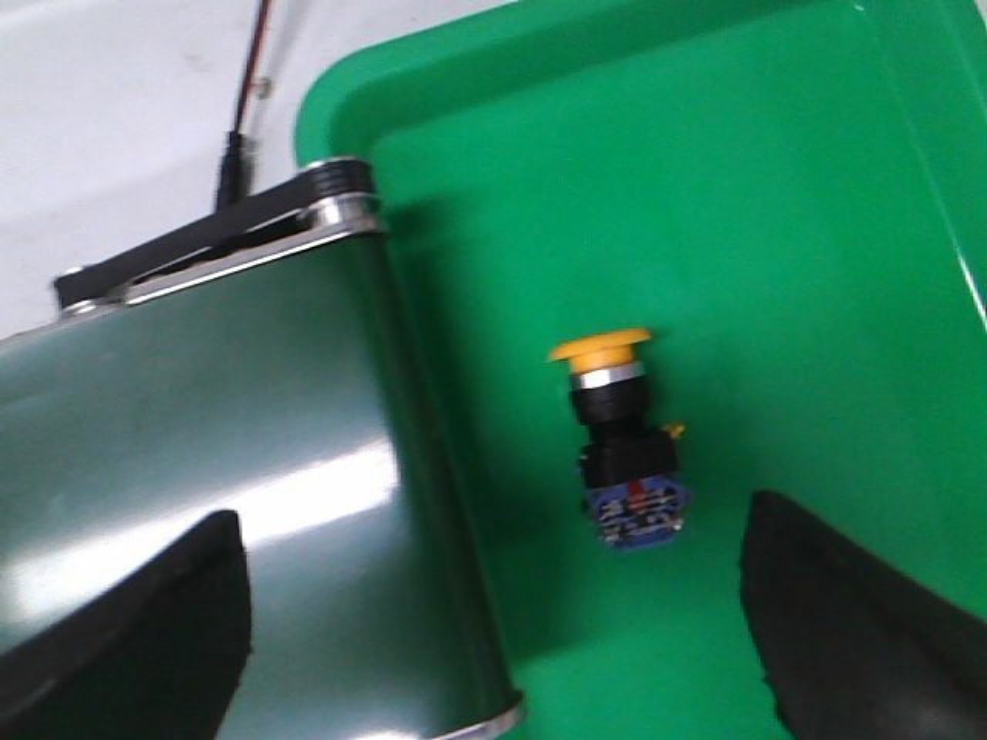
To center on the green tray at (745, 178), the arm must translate right.
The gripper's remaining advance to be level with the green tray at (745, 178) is 22 centimetres.
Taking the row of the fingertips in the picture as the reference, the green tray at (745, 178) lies above it.
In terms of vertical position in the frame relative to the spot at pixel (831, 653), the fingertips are further up.
